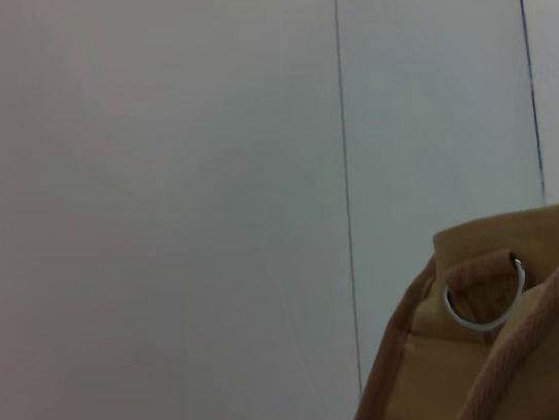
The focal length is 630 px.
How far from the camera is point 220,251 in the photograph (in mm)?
522

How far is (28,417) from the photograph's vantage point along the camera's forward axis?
1.446 ft

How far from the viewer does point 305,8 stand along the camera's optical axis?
1.963 ft

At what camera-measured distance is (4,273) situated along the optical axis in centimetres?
43.8

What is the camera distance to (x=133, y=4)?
0.505 m

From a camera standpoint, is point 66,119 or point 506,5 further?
point 506,5

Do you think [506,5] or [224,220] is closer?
[224,220]

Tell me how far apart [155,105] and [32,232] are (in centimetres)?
13.7

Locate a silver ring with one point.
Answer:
(483, 299)

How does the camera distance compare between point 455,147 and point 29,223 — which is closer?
point 29,223

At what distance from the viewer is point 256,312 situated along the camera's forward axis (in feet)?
1.756

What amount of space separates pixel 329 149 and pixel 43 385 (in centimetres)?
31.5

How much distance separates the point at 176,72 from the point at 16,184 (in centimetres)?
15.6

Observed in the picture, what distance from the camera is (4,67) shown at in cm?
44.9

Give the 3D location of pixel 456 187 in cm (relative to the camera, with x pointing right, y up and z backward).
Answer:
(19.0, 2.4, -68.2)

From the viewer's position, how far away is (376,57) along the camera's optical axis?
0.641 m

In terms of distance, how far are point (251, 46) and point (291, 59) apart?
4.3 centimetres

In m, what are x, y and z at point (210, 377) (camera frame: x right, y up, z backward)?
(-0.056, -0.135, -0.511)
